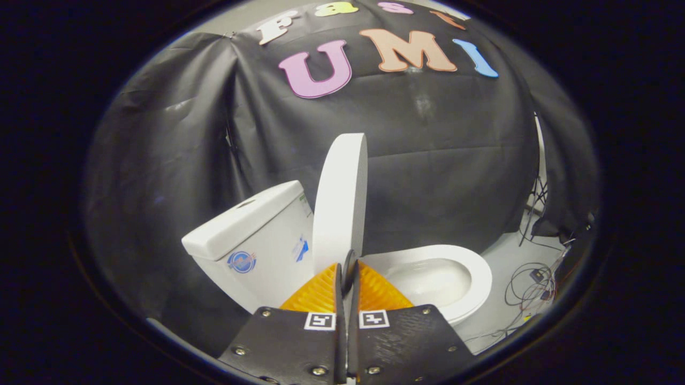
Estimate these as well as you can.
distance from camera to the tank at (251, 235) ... 0.246 m.
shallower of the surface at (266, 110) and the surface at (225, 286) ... The surface at (225, 286).
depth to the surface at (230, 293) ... 0.207 m.
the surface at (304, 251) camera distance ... 0.392 m.
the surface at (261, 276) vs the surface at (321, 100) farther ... The surface at (321, 100).
